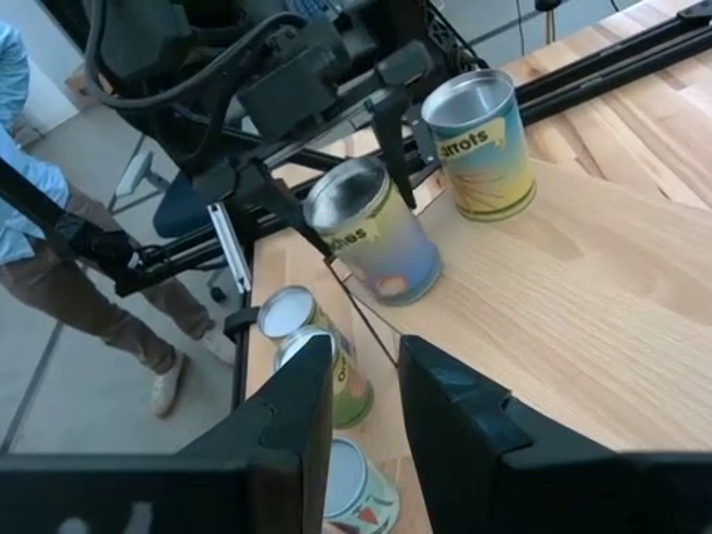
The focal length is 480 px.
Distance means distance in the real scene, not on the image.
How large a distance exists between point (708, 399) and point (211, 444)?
29.2 cm

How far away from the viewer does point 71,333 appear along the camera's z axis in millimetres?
2402

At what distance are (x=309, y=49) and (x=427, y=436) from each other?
0.245 metres

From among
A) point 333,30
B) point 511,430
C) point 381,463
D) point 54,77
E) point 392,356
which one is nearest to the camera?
point 511,430

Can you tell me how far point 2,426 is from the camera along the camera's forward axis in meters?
2.104

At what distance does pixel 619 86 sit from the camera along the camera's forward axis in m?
0.688

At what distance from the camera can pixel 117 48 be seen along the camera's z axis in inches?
11.12

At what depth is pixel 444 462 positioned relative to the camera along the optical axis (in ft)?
0.260

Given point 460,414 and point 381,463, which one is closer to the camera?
point 460,414

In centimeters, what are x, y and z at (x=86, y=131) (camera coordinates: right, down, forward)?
(-266.8, -134.5, 455.7)

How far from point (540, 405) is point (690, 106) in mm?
519

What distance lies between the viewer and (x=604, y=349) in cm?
30.0

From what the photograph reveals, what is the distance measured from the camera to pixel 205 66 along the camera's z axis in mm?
317

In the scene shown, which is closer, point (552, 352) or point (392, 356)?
point (552, 352)

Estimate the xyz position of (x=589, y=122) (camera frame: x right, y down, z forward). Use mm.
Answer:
(314, -195, 665)

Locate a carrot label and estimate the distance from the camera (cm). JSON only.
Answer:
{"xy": [485, 141], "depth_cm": 34.8}

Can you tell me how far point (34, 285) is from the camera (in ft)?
4.245

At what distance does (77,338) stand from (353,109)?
2508mm
